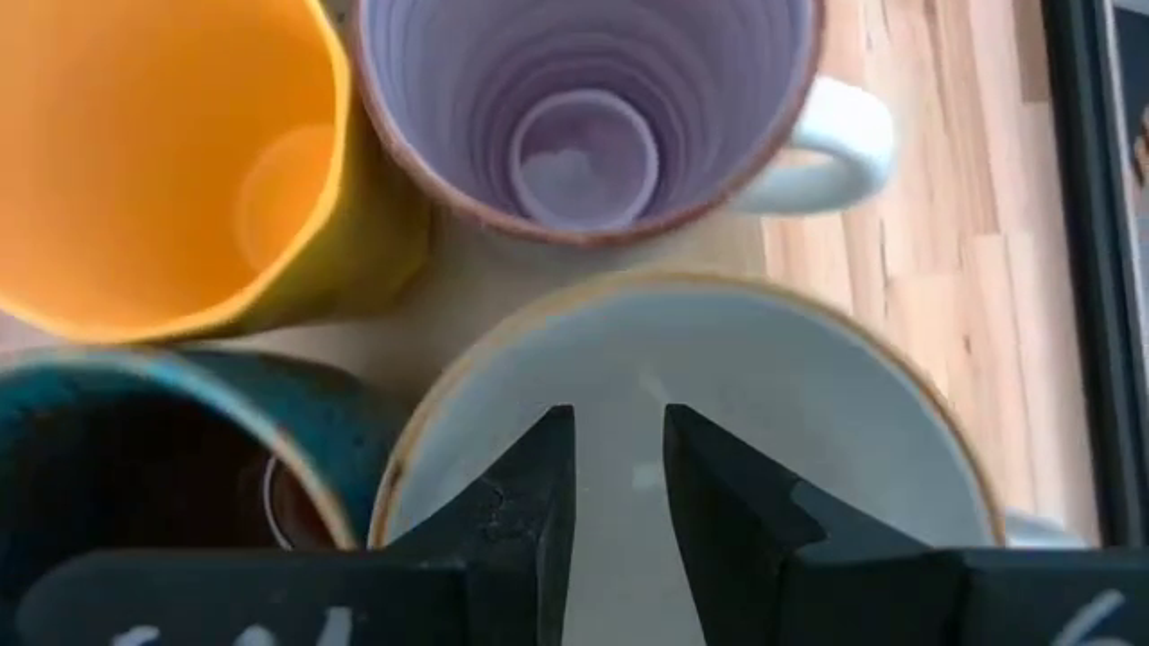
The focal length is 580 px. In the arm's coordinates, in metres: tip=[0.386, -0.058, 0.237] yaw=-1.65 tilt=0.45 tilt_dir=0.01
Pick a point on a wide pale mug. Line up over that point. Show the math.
Wide pale mug: pixel (754, 368)
Spot straight below the gripper: (605, 394)
Gap right in the image ≈ 0.024 m
Gap up in the image ≈ 0.011 m
Image right, in the arm's axes = (cos(yaw), sin(yaw)) = (cos(-1.65), sin(-1.65)) = (-0.079, -0.997)
Image up, in the arm's axes = (-sin(yaw), cos(yaw)) = (0.997, -0.079)
Move = gap right × image right + gap up × image up = 0.024 × (-0.079, -0.997) + 0.011 × (0.997, -0.079) = (0.009, -0.025) m
New position = tip + move = (0.386, -0.058) + (0.009, -0.025) = (0.395, -0.083) m
Length of the move = √(0.009² + (-0.025)²) = 0.027 m
Lined up already (within 0.02 m)? 0.027 ≥ 0.02, so no
